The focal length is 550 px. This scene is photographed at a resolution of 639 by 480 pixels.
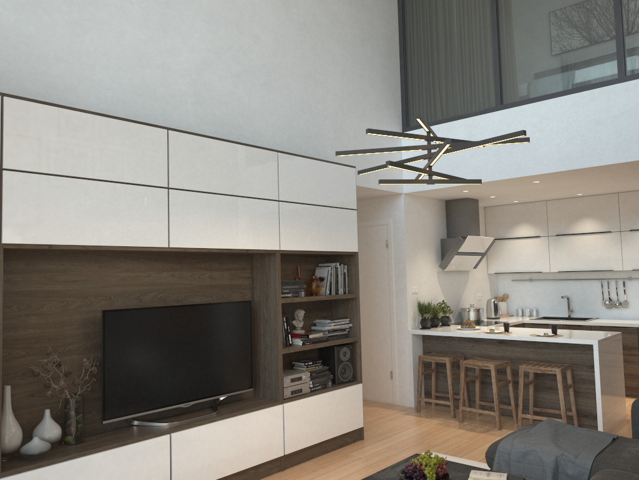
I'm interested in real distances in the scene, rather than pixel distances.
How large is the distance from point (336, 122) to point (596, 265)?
3842 mm

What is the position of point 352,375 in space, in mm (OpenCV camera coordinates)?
(300, 1220, 4973)

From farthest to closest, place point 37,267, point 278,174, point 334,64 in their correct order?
point 334,64 > point 278,174 > point 37,267

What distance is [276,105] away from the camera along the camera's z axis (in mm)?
4902

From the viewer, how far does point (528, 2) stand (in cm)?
547

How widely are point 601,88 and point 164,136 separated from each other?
12.6 ft

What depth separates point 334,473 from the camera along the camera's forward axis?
4167mm

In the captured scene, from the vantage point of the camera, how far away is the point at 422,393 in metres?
6.29

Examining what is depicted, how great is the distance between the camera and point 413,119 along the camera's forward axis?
6326mm

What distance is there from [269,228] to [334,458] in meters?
1.95

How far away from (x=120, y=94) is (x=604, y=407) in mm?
4785

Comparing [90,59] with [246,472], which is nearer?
[90,59]

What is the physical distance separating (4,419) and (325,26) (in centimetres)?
433

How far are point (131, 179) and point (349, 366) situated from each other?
2.58 meters

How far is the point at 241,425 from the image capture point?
3950 millimetres

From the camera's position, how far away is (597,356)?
16.1ft

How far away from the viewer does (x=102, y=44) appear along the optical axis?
371 centimetres

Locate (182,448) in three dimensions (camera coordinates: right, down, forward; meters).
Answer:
(-0.89, 1.35, 3.58)

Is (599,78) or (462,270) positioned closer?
(599,78)

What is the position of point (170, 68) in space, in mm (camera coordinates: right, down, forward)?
(-1103, -1270, 4102)

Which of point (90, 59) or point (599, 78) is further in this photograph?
point (599, 78)

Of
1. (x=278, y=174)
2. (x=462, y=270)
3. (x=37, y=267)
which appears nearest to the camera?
(x=37, y=267)

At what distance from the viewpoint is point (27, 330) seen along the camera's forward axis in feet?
10.6
